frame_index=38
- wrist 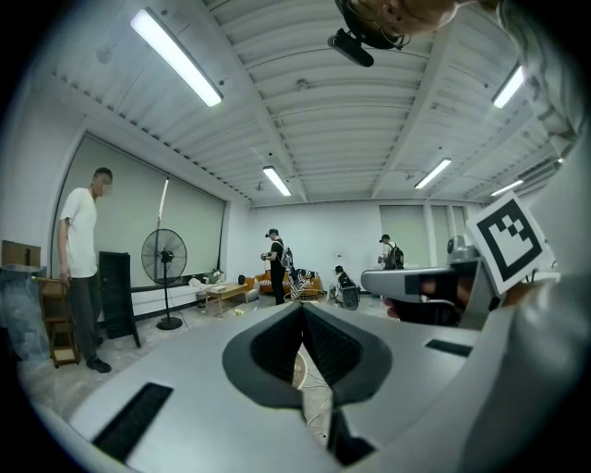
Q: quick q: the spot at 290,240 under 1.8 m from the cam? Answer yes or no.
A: no
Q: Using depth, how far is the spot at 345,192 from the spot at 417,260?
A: 2.92 m
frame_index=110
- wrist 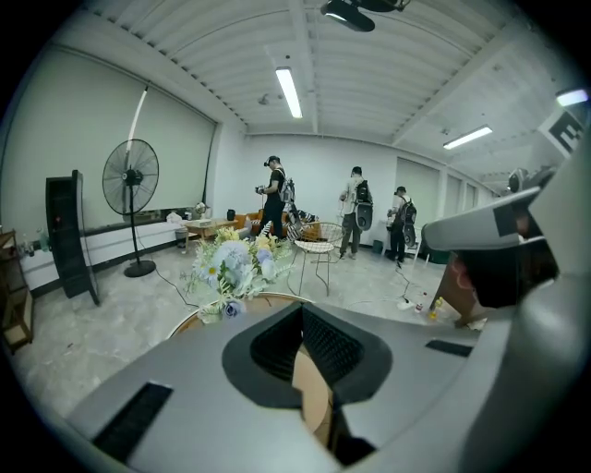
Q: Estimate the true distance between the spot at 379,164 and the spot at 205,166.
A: 4.08 m
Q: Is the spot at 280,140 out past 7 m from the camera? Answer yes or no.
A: no
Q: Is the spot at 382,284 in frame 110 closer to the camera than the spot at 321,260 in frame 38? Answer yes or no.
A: yes
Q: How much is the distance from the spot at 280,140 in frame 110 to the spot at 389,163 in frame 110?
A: 2.85 m
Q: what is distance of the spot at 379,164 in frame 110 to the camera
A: 2.95 m
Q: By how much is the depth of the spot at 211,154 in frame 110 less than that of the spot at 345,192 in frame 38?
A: 1.28 m
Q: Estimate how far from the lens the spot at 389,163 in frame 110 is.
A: 2.91 m
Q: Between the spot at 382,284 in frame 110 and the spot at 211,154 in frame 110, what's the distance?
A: 3.96 m
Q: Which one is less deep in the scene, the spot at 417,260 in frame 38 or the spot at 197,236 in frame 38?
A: the spot at 197,236 in frame 38
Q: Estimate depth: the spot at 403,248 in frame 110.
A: 2.54 m
